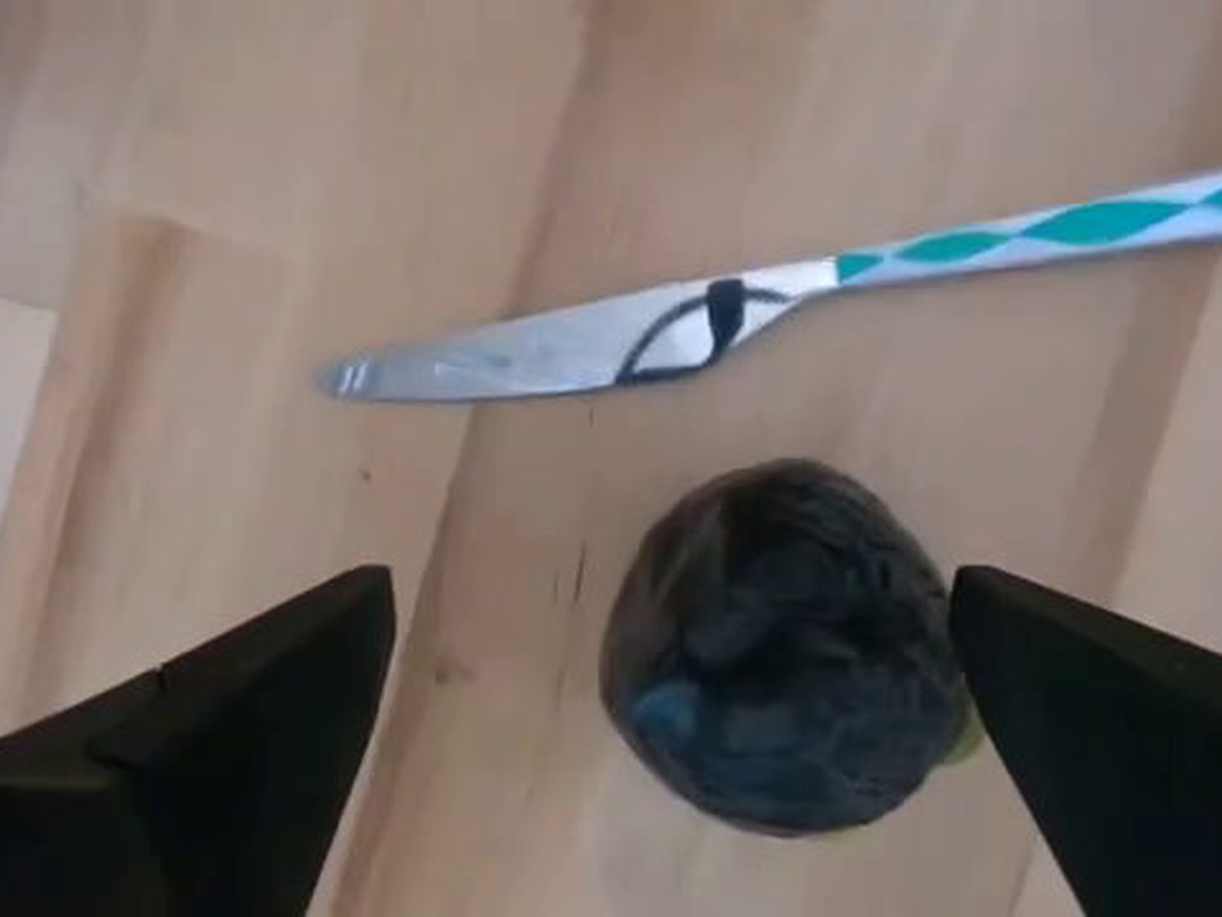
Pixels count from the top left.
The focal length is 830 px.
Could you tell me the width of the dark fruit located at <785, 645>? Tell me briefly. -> I'd estimate 5.7 centimeters.
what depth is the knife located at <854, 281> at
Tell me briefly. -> Its depth is about 16.6 centimeters.
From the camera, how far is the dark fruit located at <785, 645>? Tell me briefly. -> Depth: 12.0 centimeters.
